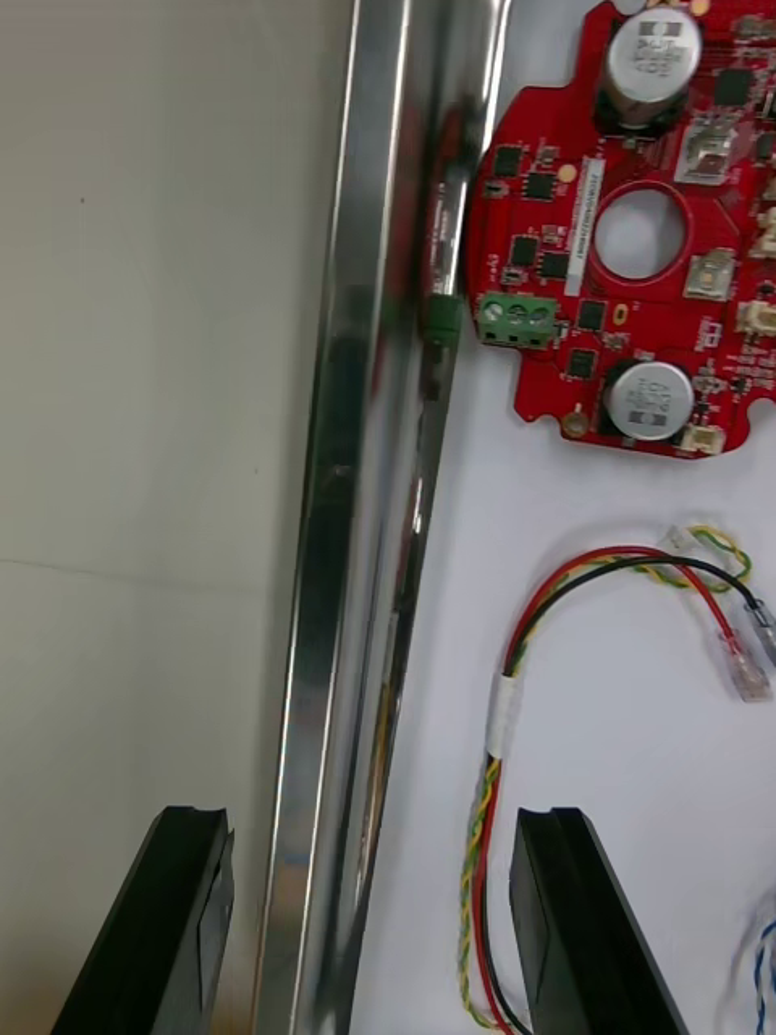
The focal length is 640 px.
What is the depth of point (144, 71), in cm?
14.2
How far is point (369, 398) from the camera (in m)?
0.124
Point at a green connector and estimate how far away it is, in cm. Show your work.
Position in the image: (518, 321)
Endpoints: (477, 318), (553, 323)
Apparent size = sqrt((553 - 477)^2 + (323 - 318)^2) = 76 px
Physical size ≈ 1.7 cm
Depth = focal length * physical size / apparent size = 640 * 1.7 / 76 = 14.3 cm
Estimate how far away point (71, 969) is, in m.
0.204
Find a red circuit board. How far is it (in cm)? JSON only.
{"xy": [726, 364], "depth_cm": 13.6}
